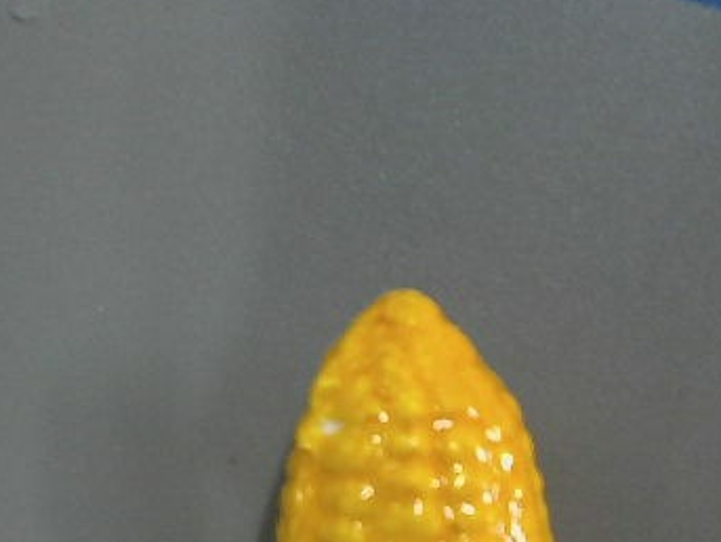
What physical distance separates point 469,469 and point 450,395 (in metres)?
0.010

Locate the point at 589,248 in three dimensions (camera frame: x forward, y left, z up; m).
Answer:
(0.164, -0.038, 0.004)

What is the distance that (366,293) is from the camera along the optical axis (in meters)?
0.167

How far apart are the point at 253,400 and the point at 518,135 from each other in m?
0.064

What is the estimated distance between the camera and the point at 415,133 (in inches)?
6.56

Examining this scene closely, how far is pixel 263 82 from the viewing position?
0.552ft

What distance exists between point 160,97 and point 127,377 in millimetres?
49

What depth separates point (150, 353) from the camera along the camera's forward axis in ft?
0.557

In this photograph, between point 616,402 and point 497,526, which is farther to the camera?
point 616,402

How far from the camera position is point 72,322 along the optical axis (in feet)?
0.561

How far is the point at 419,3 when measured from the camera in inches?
6.55

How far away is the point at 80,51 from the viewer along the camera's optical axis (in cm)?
17.1

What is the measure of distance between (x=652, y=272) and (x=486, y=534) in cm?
6.3

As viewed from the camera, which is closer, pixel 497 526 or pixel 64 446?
pixel 497 526

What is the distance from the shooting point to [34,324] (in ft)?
0.563

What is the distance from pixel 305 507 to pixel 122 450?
5.5 centimetres

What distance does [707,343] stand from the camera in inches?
6.42

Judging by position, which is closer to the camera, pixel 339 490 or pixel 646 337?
pixel 339 490

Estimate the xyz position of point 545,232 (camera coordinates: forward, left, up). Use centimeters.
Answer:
(16.5, -3.1, 0.6)

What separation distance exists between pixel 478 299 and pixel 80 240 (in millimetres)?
70

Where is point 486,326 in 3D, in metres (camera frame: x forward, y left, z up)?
(0.166, -0.021, -0.010)
